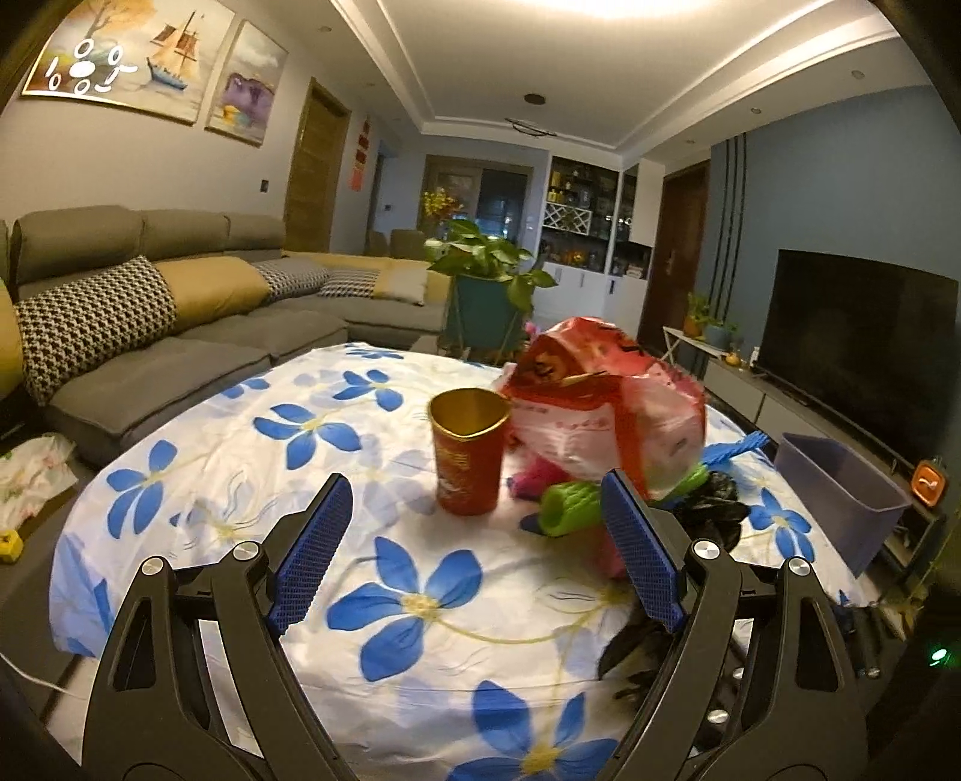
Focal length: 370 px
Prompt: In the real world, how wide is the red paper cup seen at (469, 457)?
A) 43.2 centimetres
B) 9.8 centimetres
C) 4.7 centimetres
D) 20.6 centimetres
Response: C

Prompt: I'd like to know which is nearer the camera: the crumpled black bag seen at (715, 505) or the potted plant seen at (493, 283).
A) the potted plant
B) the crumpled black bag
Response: B

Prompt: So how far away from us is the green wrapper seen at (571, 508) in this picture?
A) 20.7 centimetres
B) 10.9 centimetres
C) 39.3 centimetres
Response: A

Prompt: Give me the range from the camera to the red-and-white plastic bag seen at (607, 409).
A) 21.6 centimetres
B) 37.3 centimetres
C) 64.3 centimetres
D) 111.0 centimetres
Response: A

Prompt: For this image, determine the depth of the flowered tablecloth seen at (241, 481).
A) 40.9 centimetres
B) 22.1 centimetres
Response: B

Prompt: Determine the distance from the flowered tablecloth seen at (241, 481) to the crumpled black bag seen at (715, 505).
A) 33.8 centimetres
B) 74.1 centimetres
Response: A

